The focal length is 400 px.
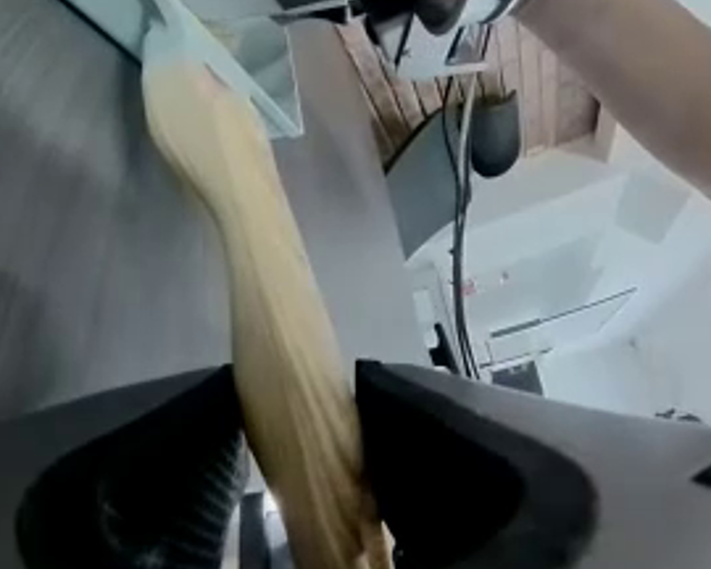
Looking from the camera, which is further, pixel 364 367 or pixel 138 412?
pixel 364 367

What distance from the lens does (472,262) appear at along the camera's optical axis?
150.5cm

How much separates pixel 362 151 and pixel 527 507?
60.2 centimetres

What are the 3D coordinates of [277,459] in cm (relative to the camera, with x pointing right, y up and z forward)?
(-1.6, -3.9, 8.7)

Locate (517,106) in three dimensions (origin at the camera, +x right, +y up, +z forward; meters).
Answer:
(0.478, 0.482, 1.037)

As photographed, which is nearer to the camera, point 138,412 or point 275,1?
point 138,412

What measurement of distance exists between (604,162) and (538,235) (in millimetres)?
351

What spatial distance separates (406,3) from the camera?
0.490 feet

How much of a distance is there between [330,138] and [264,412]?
39.0cm

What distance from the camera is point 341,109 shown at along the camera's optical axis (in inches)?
20.81

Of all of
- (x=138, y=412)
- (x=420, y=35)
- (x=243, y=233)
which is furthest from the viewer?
(x=420, y=35)

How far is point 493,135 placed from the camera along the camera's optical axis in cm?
106.4

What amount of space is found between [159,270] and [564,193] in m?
1.38

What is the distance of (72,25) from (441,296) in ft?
4.78

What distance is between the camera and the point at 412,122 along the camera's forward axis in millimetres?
1074

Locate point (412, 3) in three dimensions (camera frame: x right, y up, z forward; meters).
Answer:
(0.029, 0.120, 0.147)

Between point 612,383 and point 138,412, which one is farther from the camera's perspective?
point 612,383

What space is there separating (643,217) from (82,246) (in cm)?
174.4

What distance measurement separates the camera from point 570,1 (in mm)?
171

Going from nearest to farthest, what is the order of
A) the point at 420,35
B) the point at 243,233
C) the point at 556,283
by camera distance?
the point at 243,233
the point at 420,35
the point at 556,283

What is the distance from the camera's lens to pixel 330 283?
1.024 ft

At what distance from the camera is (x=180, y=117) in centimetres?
9.7

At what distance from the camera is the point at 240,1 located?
0.355 feet
